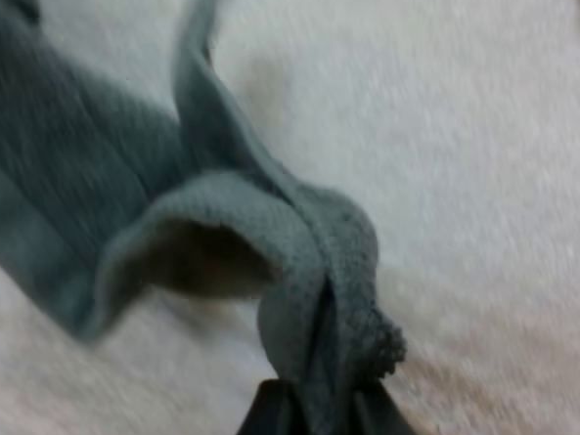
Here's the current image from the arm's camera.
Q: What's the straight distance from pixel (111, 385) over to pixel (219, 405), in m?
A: Approx. 0.068 m.
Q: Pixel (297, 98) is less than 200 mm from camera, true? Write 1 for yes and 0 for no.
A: 0
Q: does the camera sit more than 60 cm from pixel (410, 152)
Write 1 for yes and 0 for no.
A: 0
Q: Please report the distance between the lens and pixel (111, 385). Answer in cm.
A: Approx. 36.8 cm.
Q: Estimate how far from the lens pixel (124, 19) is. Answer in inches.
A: Approx. 17.8 in.
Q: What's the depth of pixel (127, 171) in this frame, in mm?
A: Approx. 338 mm.
